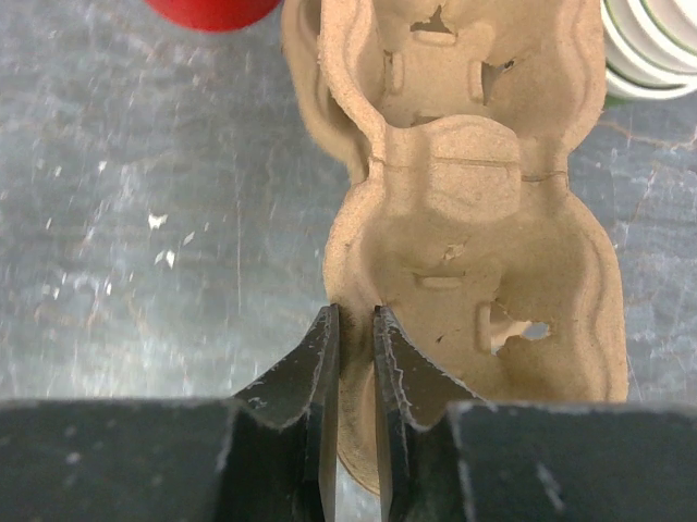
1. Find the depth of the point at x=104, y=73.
11.4 inches from the camera.
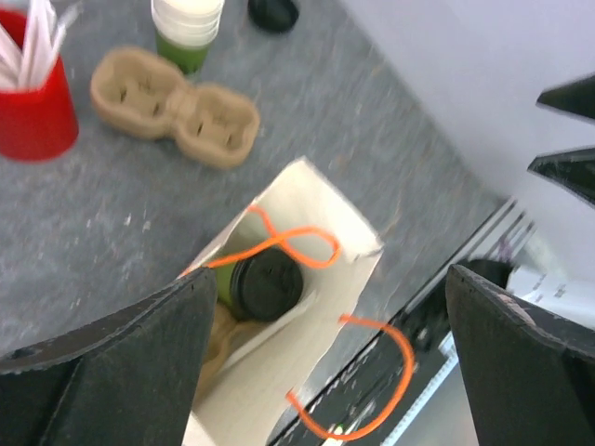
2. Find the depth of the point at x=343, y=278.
15.4 inches from the camera.
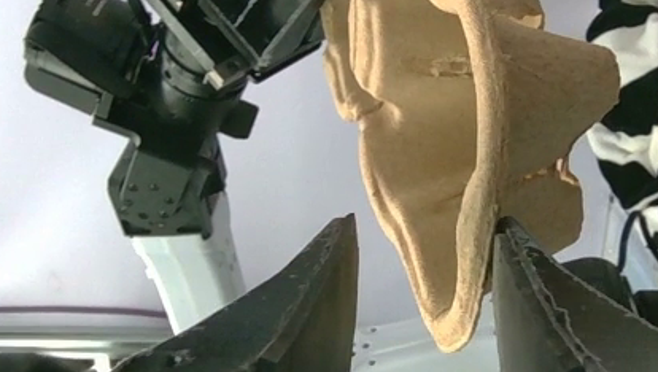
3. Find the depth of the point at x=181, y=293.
20.6 inches from the camera.
